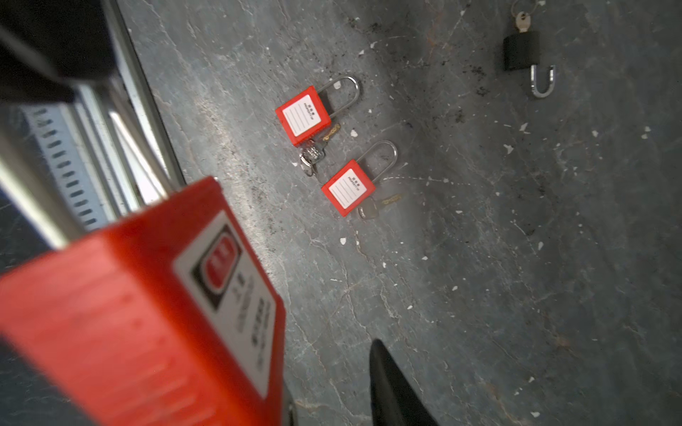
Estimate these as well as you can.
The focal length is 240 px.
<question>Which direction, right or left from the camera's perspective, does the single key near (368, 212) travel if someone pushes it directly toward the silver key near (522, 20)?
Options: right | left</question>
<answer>right</answer>
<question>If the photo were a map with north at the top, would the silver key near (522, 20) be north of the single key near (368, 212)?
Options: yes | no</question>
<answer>yes</answer>
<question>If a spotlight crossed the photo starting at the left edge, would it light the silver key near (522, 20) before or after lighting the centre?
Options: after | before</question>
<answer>after</answer>
